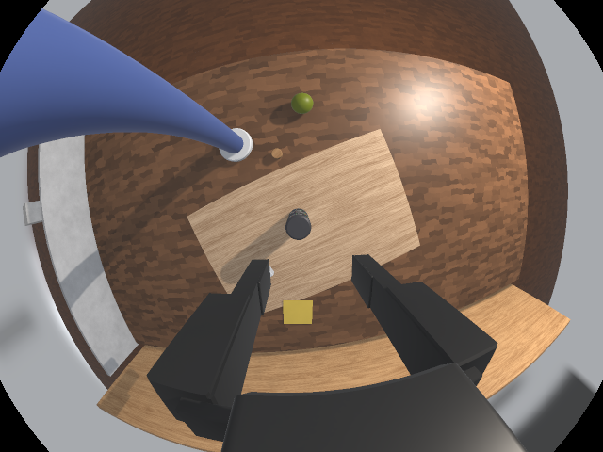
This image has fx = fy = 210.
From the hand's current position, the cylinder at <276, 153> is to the left.
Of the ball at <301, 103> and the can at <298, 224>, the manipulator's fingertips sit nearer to the can.
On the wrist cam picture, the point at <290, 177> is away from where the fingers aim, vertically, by 3.9 in up.
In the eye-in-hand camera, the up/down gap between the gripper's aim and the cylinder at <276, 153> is 6.2 in up.
